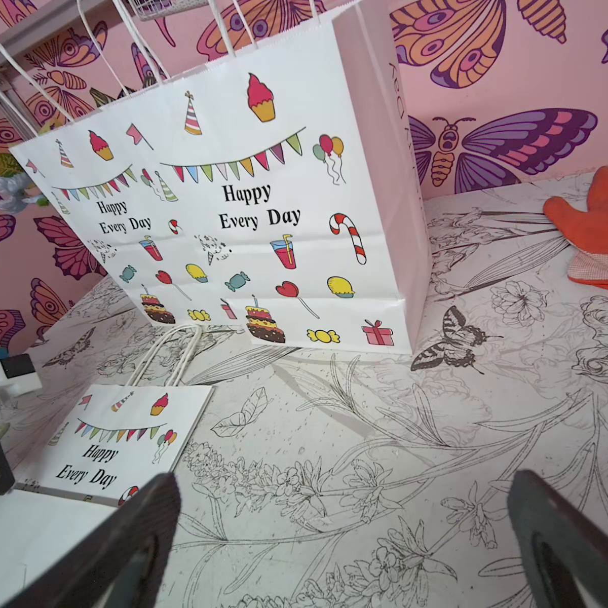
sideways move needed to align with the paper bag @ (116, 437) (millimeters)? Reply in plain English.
Roughly 261 millimeters to the left.
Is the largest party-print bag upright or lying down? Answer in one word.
Upright
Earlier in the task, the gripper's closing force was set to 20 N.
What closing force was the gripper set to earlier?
20 N
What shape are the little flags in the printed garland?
The little flags are triangular.
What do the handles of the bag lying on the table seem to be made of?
They seem to be made of twisted white paper cord.
